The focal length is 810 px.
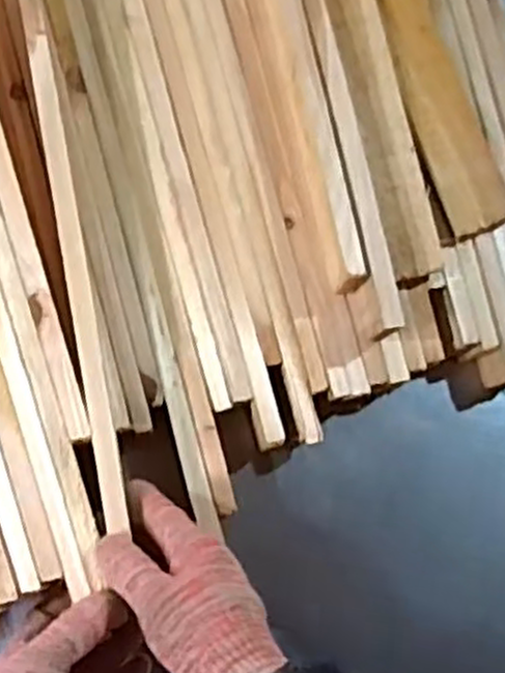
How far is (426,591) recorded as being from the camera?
25.08 inches

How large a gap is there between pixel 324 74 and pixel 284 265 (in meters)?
0.140

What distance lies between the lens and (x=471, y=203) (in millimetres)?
642

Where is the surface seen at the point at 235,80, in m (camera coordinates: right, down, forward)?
(-0.015, -0.200, 0.656)

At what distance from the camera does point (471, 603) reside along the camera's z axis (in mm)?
640

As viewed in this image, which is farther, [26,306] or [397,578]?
[397,578]

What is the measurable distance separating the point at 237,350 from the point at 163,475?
10.9 centimetres

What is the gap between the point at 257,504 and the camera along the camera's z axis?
0.633m

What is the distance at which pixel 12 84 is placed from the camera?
63.2cm

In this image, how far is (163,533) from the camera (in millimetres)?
519

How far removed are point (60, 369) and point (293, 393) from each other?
0.577 feet

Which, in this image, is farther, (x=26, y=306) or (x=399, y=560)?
(x=399, y=560)

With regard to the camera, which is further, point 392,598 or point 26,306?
point 392,598

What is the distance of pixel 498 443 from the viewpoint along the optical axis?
677 millimetres

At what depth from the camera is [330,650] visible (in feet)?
2.013

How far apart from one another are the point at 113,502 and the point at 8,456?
7.8cm

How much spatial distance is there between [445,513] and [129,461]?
0.846 feet

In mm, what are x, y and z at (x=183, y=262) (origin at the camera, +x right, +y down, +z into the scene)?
(-54, -55, 618)

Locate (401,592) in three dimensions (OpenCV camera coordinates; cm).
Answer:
(11.6, 20.3, 63.4)

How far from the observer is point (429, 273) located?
62.8 cm

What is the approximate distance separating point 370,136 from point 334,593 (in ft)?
1.162
